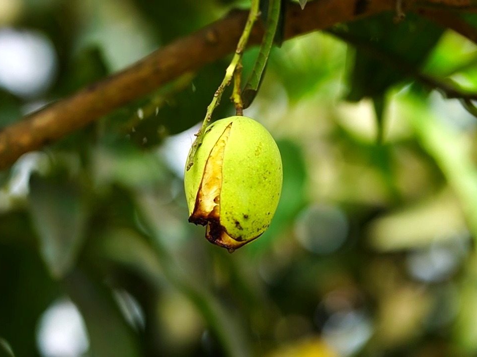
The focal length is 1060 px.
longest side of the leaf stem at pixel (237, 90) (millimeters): 31
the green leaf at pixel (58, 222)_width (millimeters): 49
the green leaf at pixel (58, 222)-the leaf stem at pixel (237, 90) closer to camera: leaf stem
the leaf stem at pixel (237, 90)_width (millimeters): 5
